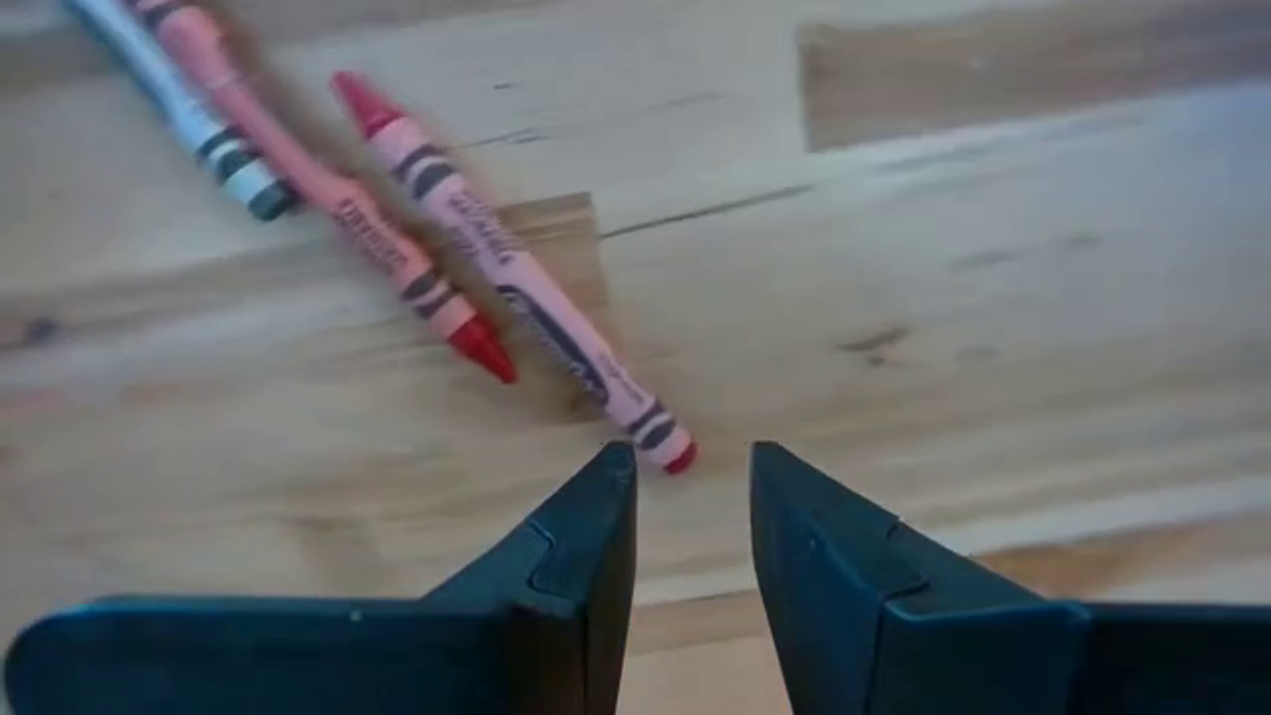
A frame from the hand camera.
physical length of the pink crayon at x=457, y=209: 9.5cm
